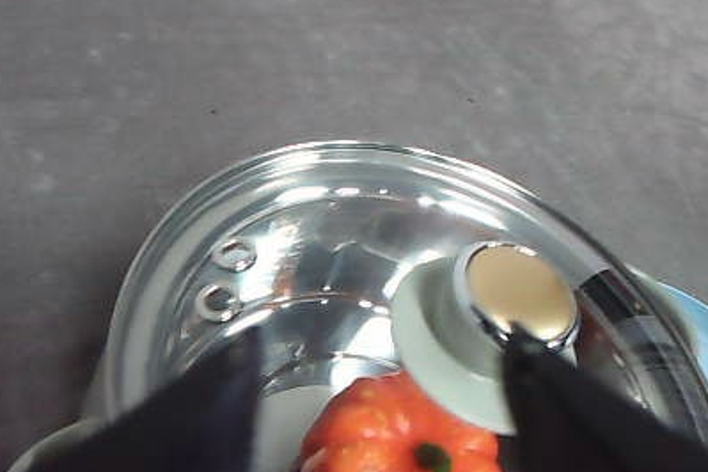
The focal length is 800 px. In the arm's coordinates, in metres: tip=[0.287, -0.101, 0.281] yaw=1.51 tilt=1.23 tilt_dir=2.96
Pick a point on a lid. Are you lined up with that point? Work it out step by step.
Lid: pixel (338, 242)
Spot straight below the gripper: below the picture
Gap right in the picture ≈ 0.027 m
Gap up in the picture ≈ 0.174 m
Picture right, in the arm's axes = (cos(yaw), sin(yaw)) = (cos(1.51), sin(1.51)) = (0.061, 0.998)
Picture up, in the arm's axes = (-sin(yaw), cos(yaw)) = (-0.998, 0.061)
Move = gap right × picture right + gap up × picture up = 0.027 × (0.061, 0.998) + 0.174 × (-0.998, 0.061) = (-0.172, 0.038) m
Goal = tip + move = (0.287, -0.101) + (-0.172, 0.038) = (0.115, -0.063) m
Distance to move = √((-0.172)² + 0.038²) = 0.176 m
Lined up (within 0.02 m)? 0.176 ≥ 0.02, so no
